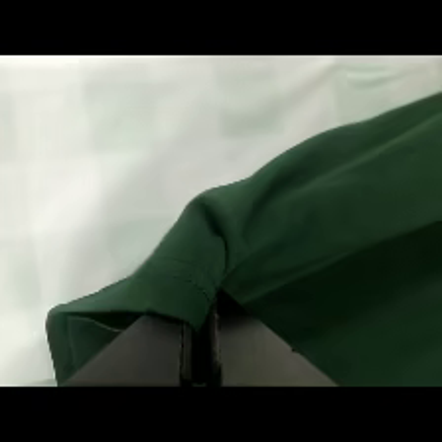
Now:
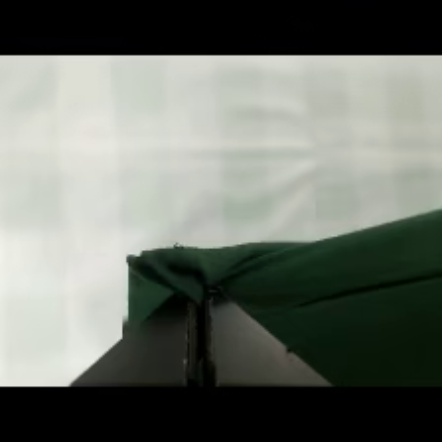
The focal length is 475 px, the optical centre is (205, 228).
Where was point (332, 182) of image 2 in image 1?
[357, 90]
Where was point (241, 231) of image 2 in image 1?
[245, 161]
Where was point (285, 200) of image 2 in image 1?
[298, 117]
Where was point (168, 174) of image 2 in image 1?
[146, 95]
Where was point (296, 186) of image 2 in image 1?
[312, 98]
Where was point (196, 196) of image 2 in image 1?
[183, 120]
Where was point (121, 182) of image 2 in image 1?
[85, 110]
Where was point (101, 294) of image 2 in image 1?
[74, 253]
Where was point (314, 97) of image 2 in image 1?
out of view
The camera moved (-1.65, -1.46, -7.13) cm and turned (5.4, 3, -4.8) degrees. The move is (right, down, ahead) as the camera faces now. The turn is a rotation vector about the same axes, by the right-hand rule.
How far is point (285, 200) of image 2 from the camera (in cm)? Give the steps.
Same point in image 1: (298, 117)
Lens distortion: small
With the camera's turn undone = (298, 117) rotated by (-5.4, -3, 4.8) degrees = (278, 171)
Parallax in y = 171 - 200 = -29 px
Pixels from centre = 171 - 228 = -57 px
Depth = (focal length × move down - pixels from centre × move ahead) / parallax = (475 × (-1.46) - (-57) × (-7.13)) / (-29) = (-693.5 - 406.41) / (-29) = -1099.91 / (-29) = 37.9 cm
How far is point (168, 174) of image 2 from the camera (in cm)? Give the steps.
Same point in image 1: (146, 95)
Lens distortion: small
With the camera's turn undone = (146, 95) rotated by (-5.4, -3, 4.8) degrees = (132, 136)
Parallax in y = 136 - 174 = -38 px
Pixels from centre = 136 - 228 = -92 px
Depth = (focal length × move down - pixels from centre × move ahead) / parallax = (475 × (-1.46) - (-92) × (-7.13)) / (-38) = (-693.5 - 655.96) / (-38) = -1349.46 / (-38) = 35.5 cm
